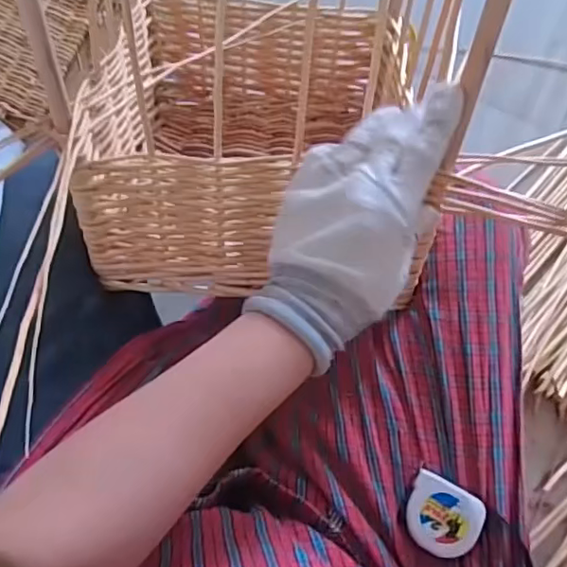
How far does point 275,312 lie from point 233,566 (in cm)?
16.4

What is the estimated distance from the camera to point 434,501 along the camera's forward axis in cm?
43.2

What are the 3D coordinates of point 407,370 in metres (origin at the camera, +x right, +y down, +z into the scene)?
(0.100, 0.070, 0.477)

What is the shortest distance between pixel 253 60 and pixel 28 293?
1.244ft

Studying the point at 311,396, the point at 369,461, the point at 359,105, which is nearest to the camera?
the point at 369,461

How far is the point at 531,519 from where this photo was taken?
81.7 centimetres

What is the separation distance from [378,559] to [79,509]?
9.05 inches

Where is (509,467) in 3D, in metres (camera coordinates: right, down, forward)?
(0.171, 0.139, 0.452)

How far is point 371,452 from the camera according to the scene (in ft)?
1.506

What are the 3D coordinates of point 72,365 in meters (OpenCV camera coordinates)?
(-0.171, 0.066, 0.457)

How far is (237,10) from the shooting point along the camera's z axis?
0.608 meters

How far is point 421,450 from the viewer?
461 mm

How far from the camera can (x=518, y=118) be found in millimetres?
946

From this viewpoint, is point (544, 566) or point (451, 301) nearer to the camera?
point (451, 301)

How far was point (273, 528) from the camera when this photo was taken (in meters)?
0.415

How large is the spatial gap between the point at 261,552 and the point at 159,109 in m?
0.489

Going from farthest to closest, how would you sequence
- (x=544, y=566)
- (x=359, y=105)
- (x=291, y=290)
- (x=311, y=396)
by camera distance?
(x=544, y=566), (x=359, y=105), (x=311, y=396), (x=291, y=290)

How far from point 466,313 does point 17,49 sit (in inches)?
31.44

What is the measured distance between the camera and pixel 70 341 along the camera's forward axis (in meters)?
0.457

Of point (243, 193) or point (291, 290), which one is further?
point (243, 193)

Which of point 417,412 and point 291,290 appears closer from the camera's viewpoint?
point 291,290

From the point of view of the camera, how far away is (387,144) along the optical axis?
362 mm

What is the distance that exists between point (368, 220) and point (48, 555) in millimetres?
243
